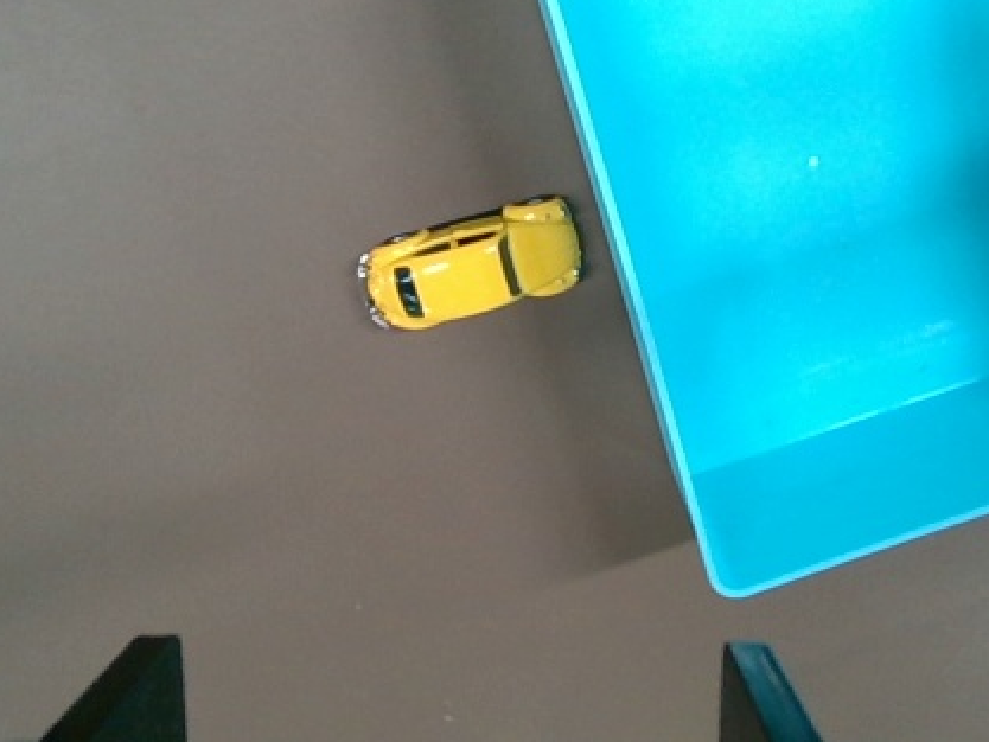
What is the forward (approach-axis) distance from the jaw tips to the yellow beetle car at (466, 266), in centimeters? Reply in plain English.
The axial distance from the jaws to the yellow beetle car at (466, 266) is 28.8 centimeters.
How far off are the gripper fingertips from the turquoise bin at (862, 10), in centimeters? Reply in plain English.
The separation between the fingertips and the turquoise bin at (862, 10) measures 40.0 centimeters.
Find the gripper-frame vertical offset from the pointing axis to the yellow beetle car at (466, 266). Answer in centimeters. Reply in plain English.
In the tool frame, the vertical correction needed to align with the yellow beetle car at (466, 266) is 5.7 centimeters up.
